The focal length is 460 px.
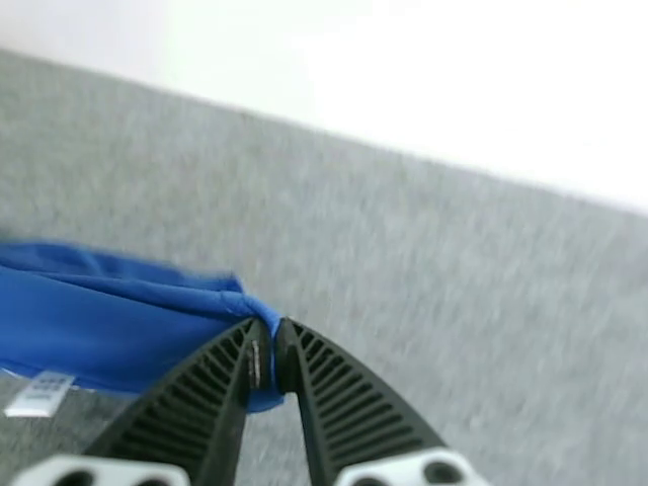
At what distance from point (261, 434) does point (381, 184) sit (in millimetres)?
257

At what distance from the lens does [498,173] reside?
0.47 metres

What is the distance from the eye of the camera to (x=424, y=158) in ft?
1.58

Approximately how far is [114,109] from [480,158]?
1.296 ft

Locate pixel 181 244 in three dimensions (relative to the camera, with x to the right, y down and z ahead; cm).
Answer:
(-12.6, 0.1, 38.5)

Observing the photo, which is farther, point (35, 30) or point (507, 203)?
point (35, 30)

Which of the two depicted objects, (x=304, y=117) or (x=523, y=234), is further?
(x=304, y=117)

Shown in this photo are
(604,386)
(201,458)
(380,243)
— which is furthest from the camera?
(380,243)

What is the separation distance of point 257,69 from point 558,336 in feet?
1.25

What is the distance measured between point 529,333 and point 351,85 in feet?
0.93

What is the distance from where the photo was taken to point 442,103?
44.2 cm

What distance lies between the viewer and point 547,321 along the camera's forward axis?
0.36 meters

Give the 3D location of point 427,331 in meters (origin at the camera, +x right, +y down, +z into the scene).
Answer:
(0.073, 0.067, 0.346)

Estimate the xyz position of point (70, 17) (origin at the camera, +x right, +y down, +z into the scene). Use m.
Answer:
(-0.292, -0.252, 0.511)

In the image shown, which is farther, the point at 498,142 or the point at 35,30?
the point at 35,30

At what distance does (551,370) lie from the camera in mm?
333

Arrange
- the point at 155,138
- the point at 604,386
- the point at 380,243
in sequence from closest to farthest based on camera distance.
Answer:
the point at 604,386, the point at 380,243, the point at 155,138

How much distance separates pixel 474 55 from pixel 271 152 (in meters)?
0.21

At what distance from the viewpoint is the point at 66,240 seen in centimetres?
38.0

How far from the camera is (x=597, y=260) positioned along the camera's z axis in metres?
0.41

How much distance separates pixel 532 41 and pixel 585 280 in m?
0.20

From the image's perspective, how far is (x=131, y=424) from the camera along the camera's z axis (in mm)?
82

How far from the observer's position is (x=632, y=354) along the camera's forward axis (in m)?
0.34
